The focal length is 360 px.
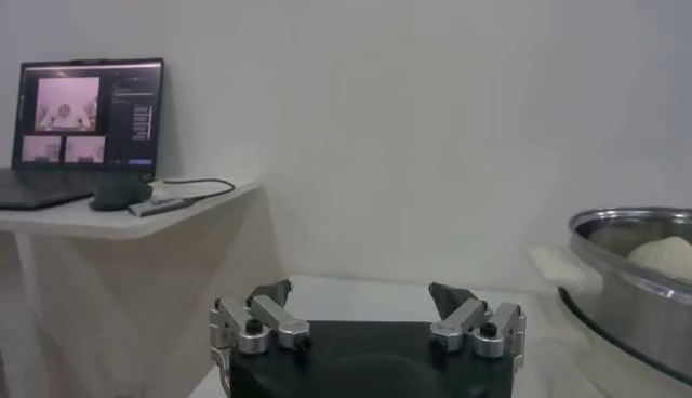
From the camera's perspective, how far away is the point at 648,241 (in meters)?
0.421

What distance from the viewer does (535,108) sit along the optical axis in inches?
24.63

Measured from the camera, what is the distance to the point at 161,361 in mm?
899

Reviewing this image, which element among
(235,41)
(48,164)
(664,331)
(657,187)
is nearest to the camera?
(664,331)

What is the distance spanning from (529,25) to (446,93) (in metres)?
0.175

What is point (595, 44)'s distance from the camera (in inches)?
23.28

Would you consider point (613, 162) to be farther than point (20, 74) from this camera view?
No

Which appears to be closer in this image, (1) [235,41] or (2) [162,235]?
(1) [235,41]

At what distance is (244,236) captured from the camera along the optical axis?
0.787m

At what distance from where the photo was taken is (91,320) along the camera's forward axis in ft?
3.047

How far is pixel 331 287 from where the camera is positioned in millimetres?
712

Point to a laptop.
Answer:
[82,130]

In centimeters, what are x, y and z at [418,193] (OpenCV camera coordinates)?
(13.8, -1.5, 69.1)

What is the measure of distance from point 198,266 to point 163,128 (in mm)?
323

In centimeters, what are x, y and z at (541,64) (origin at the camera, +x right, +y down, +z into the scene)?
(33.6, -23.7, 61.3)

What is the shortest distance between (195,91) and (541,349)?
31.28 inches

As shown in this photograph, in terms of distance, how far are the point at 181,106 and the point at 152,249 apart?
0.346m

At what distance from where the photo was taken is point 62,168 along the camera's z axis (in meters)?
0.776
